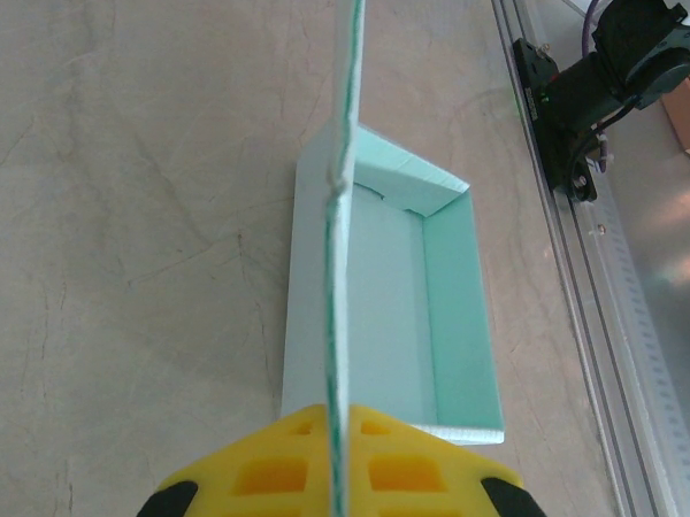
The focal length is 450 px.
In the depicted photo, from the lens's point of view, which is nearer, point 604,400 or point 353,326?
point 353,326

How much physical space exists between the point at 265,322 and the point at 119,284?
0.219ft

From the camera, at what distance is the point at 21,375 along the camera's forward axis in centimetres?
15.5

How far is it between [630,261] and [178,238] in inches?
17.89

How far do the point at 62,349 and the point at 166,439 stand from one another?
0.170 ft

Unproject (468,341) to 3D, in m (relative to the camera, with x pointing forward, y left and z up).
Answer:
(0.249, -0.068, -0.046)

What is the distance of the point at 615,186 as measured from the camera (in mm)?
523

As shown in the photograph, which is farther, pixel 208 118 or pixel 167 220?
pixel 208 118

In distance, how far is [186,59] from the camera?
24.9cm

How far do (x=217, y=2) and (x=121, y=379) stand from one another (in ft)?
0.77

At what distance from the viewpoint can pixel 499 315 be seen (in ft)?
1.04

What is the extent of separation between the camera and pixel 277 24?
303 mm

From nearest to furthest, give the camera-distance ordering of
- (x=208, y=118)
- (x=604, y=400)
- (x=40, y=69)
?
(x=40, y=69) < (x=208, y=118) < (x=604, y=400)

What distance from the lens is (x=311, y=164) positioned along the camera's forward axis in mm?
247

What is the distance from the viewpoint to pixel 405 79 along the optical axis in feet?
1.20

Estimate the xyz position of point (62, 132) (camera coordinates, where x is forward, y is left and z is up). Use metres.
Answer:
(0.195, 0.125, 0.056)

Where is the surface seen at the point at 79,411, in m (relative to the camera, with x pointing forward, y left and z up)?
(0.160, 0.097, -0.056)

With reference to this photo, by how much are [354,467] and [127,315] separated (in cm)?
14.7

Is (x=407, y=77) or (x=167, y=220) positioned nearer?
(x=167, y=220)

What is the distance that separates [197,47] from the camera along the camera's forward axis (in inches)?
10.10

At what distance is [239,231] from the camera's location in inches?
8.91

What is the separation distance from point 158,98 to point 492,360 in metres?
0.22

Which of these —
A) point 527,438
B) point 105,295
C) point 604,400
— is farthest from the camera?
point 604,400
